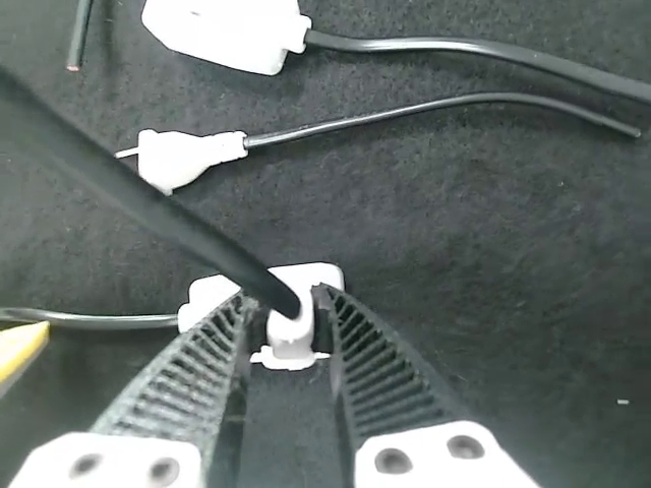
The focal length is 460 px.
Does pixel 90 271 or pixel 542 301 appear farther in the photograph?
pixel 90 271

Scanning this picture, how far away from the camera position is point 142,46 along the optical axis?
179 mm

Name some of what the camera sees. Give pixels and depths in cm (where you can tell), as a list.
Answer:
- black cloth [488, 235]: 14.5 cm
- white socket [209, 297]
- loose two-prong plug [183, 158]: 16.6 cm
- white plug [291, 341]: 11.7 cm

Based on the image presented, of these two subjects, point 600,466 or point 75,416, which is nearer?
point 600,466

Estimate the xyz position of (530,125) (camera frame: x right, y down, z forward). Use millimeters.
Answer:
(61, -37, 144)

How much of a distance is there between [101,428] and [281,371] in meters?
0.08

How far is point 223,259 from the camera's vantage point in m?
0.09

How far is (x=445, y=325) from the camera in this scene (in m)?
0.15

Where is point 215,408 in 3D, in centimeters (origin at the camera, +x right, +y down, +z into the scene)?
(-2.3, 3.1, 8.6)

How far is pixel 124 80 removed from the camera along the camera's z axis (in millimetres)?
180

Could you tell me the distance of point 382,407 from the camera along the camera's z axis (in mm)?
88

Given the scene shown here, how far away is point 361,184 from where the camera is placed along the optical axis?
0.510ft

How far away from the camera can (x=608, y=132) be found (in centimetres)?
13.9

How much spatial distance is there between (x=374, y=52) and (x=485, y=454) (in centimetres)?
12.9

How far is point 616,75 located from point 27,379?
237 mm

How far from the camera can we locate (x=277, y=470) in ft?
0.52

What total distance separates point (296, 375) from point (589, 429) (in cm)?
9.1
